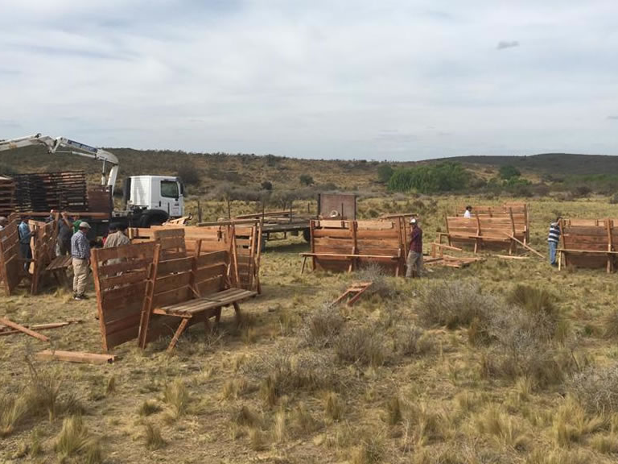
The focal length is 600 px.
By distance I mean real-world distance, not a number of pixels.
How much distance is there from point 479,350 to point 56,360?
18.7 ft

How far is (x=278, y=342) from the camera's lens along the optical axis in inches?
344

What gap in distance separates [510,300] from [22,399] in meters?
8.01

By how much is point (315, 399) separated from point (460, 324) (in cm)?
378

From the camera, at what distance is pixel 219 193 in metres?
51.5

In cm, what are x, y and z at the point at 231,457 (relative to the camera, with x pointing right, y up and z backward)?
(-66, -192, -514)

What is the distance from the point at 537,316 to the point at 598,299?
339 cm

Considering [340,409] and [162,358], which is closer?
[340,409]

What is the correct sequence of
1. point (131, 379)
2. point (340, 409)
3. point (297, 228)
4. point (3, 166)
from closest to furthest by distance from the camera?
point (340, 409)
point (131, 379)
point (297, 228)
point (3, 166)

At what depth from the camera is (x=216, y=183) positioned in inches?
2639

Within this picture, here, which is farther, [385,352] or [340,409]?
[385,352]

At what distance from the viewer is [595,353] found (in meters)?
7.93

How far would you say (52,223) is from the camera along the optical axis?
45.9 ft

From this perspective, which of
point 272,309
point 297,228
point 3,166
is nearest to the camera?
point 272,309

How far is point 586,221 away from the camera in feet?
59.6

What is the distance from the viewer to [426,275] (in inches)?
585

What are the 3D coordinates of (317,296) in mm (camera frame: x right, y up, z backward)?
(178, -1338, -12367)

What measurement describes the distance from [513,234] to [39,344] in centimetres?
1496

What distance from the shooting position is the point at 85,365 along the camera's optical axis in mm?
7816

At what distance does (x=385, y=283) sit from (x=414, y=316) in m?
1.70

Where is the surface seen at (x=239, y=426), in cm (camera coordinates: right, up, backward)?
(-66, -184, -568)

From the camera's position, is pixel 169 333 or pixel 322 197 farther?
pixel 322 197

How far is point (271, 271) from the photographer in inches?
637
